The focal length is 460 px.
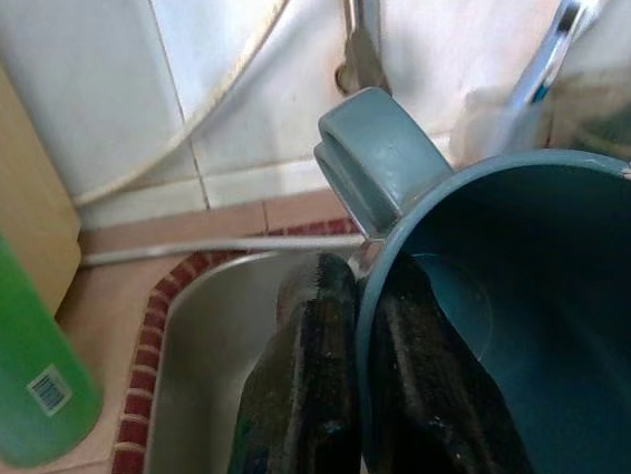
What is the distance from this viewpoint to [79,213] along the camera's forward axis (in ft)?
1.426

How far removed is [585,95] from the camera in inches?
14.92

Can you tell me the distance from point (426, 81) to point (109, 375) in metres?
0.370

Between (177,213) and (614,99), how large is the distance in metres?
0.406

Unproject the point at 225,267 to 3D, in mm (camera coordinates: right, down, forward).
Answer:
(-80, 27, 397)

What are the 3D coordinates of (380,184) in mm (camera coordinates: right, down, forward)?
(14, -11, 97)

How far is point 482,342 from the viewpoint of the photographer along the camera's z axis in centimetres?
14.0

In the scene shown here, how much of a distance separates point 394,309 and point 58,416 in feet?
0.807

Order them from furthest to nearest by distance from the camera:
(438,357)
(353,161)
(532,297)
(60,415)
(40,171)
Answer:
(40,171)
(60,415)
(532,297)
(353,161)
(438,357)

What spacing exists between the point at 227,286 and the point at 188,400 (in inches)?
4.05

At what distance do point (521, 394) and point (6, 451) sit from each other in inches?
10.30

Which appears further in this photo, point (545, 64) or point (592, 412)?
point (545, 64)

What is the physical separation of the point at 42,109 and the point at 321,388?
422 millimetres

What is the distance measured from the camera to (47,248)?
1.077 feet

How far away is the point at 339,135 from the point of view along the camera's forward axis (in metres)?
0.104

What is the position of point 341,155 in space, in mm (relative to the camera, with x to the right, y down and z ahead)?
(6, -19, 108)

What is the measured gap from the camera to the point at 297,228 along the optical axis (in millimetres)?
421

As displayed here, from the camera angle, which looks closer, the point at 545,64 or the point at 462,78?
the point at 545,64

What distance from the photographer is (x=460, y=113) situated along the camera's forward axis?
442 mm

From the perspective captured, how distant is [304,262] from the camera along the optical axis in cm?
9.7

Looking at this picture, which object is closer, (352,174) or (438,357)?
(438,357)

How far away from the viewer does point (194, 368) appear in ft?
1.189

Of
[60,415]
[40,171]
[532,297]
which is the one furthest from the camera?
[40,171]
